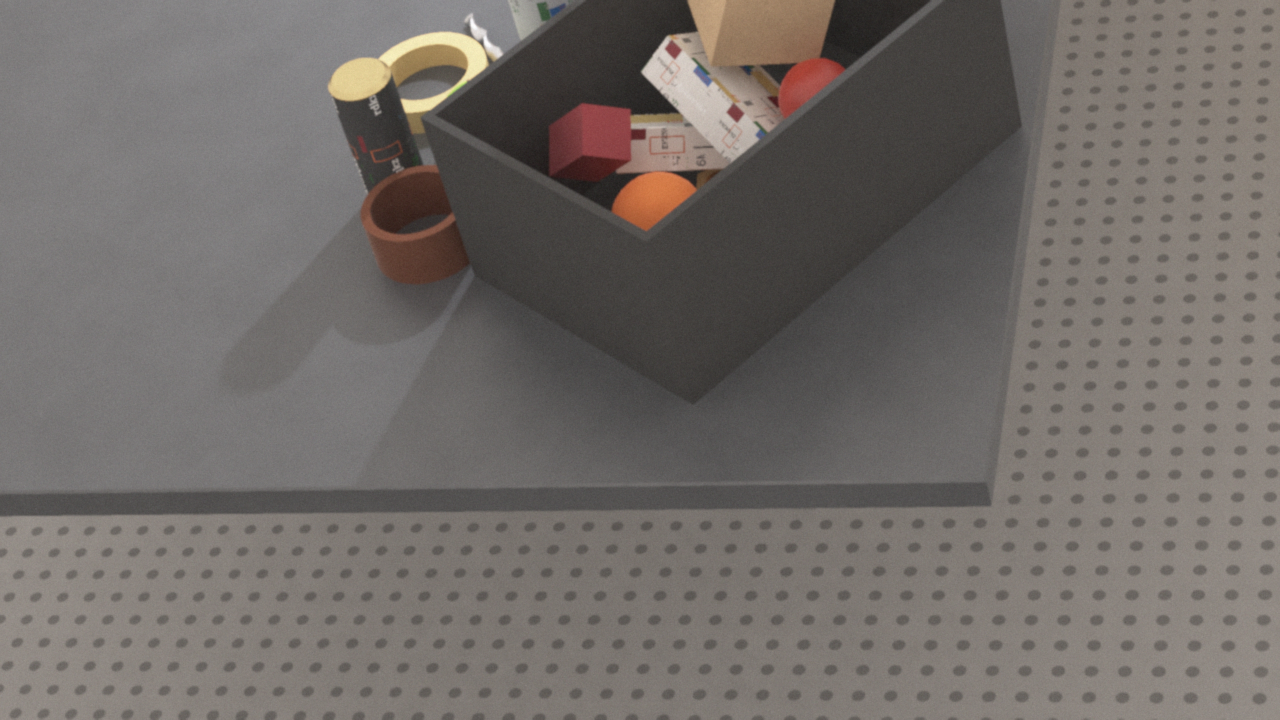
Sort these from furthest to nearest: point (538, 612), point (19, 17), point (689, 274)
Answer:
point (538, 612)
point (19, 17)
point (689, 274)

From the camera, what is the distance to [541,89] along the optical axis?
2.448m

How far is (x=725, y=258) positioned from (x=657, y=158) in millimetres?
186

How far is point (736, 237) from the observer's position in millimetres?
2287

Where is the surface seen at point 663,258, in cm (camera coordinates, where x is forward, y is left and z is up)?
(223.9, -1.7, 7.4)

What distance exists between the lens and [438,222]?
2553mm

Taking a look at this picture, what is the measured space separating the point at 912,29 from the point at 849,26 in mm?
239

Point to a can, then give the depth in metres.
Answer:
(373, 120), 2.496 metres

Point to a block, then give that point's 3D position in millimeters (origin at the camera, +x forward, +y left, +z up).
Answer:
[590, 142], at (2392, 39, 170)

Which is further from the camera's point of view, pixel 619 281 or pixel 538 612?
pixel 538 612

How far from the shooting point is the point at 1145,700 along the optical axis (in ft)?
9.475

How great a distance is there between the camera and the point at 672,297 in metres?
2.264

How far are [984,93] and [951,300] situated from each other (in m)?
0.184

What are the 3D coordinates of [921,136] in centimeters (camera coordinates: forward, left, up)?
(239.4, -22.0, 17.5)

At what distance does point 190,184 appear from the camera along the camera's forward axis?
2662 mm

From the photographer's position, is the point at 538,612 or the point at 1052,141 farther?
the point at 1052,141

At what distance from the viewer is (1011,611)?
9.846 ft

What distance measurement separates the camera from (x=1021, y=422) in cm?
318.0

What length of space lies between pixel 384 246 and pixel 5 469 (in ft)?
1.153
